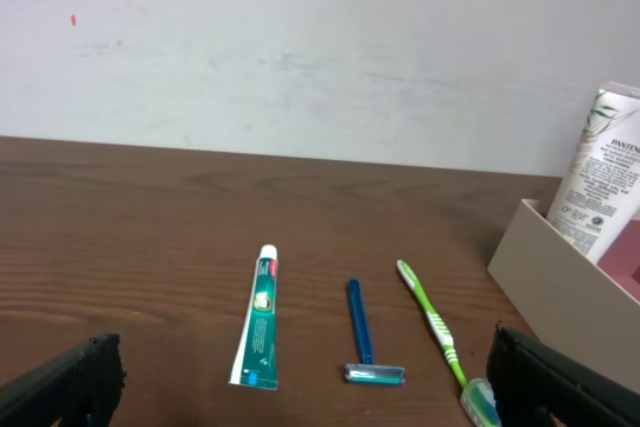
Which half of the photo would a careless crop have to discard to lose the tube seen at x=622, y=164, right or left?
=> right
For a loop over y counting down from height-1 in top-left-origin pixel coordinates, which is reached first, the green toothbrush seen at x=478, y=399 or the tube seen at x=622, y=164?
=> the green toothbrush
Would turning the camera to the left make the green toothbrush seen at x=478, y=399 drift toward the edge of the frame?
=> yes
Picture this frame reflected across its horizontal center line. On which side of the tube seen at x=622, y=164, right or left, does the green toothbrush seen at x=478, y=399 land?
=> left
